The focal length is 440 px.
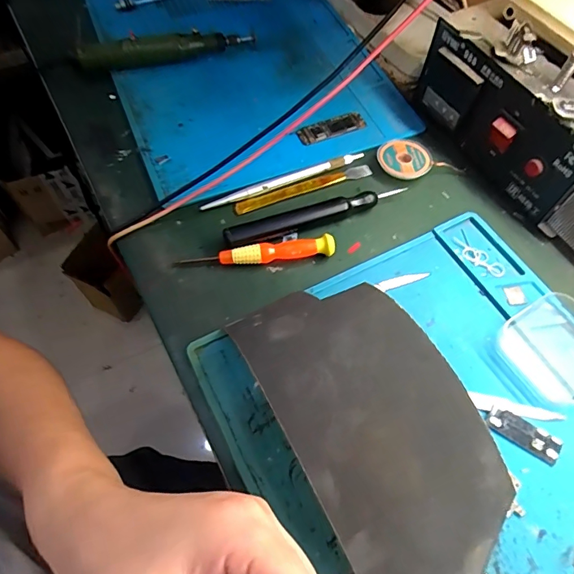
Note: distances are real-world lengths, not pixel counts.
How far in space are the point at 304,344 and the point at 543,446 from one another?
158 millimetres

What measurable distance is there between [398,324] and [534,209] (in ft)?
0.557

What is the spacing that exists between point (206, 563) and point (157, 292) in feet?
0.620

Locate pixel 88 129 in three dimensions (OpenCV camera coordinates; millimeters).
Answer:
(-181, -143, 398)

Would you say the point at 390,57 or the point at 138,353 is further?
the point at 138,353

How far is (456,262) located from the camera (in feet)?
1.074

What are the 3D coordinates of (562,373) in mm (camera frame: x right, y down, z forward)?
(180, 57, 285)

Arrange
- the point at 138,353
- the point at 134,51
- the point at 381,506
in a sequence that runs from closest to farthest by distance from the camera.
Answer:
the point at 381,506
the point at 134,51
the point at 138,353

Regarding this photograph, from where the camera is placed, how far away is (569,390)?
27.7 centimetres

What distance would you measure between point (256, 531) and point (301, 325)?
11.8 centimetres

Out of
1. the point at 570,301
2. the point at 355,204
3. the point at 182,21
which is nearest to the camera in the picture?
the point at 570,301

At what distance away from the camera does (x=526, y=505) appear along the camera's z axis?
249mm

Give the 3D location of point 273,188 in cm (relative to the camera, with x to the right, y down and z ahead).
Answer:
(-1.1, -7.9, 35.4)

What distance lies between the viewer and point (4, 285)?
110.6 centimetres

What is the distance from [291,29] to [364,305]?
1.064 ft

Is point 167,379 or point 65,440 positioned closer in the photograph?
point 65,440

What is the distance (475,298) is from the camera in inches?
12.32

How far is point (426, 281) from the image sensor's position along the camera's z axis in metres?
0.318

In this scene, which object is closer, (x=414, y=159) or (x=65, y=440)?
(x=65, y=440)

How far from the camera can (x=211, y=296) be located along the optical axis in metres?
0.311

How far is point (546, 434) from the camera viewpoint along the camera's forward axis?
0.869 ft

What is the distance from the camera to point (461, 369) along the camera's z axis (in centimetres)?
28.8

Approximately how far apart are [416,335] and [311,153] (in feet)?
0.653
